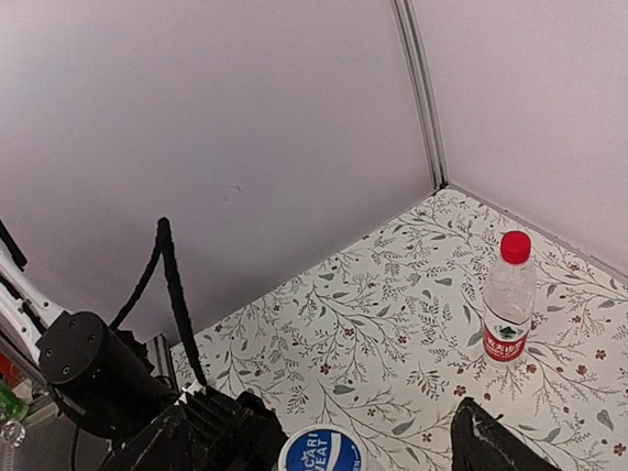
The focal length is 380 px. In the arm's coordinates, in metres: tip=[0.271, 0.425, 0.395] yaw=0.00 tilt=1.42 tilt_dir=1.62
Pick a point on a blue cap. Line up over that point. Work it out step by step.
Blue cap: pixel (322, 463)
Spot straight below the gripper: (341, 451)
Gap right in the picture ~ -0.006 m
Gap up in the picture ~ -0.003 m
Picture right, in the arm's axes = (cos(yaw), sin(yaw)) = (cos(0.00), sin(0.00)) = (1.000, 0.000)
Picture up, in the arm's axes = (-sin(yaw), cos(yaw)) = (0.000, 1.000)
Move = gap right * picture right + gap up * picture up = -0.006 * (1.000, 0.000) + (-0.003) * (0.000, 1.000) = (-0.006, -0.003) m
Goal = tip + move = (0.271, 0.425) + (-0.006, -0.003) = (0.265, 0.422) m
Distance to move = sqrt((-0.006)**2 + (-0.003)**2) = 0.007 m
Lined up to begin with (within 0.02 m)? 0.007 < 0.02, so yes
